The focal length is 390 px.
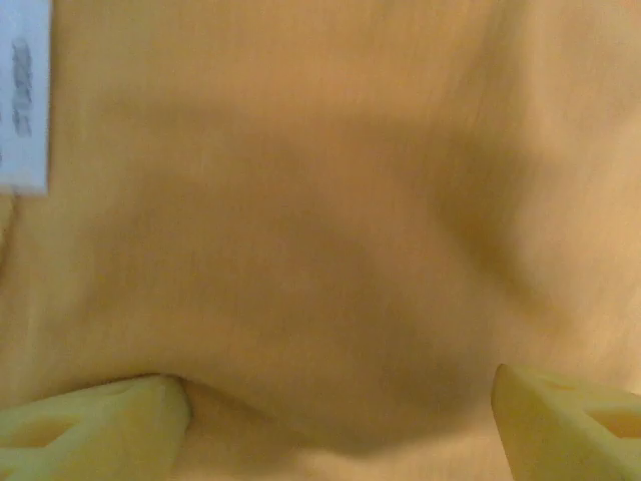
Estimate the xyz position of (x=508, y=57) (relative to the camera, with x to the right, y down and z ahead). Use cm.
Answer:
(3.8, -3.9, 8.2)

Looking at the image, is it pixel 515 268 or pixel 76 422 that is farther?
pixel 515 268

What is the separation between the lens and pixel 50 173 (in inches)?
3.16

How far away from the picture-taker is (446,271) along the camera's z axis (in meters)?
0.092

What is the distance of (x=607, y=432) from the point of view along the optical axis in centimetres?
6.1

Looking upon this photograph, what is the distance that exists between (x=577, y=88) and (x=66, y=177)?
0.368 ft

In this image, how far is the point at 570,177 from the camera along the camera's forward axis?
0.291ft

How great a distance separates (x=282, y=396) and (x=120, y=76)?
0.243 feet

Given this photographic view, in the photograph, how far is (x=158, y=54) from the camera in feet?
0.256

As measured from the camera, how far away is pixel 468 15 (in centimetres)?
8.1

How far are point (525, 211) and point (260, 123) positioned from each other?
0.202 feet

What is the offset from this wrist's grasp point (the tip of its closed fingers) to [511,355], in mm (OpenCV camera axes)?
(45, -7, 3)

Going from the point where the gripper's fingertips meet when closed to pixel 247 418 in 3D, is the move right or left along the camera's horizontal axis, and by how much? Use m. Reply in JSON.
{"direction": "left", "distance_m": 0.019}

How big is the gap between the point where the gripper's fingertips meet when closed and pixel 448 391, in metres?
0.028

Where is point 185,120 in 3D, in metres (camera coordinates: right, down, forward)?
(-0.029, -0.025, 0.080)

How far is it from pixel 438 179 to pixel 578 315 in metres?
0.050

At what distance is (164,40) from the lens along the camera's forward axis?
0.078 m

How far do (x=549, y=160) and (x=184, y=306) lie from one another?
0.280 feet

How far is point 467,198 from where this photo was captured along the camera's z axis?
9.0 centimetres

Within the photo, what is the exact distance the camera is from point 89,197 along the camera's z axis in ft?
0.263

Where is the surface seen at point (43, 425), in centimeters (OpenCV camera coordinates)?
(-5.1, 3.3, 7.0)
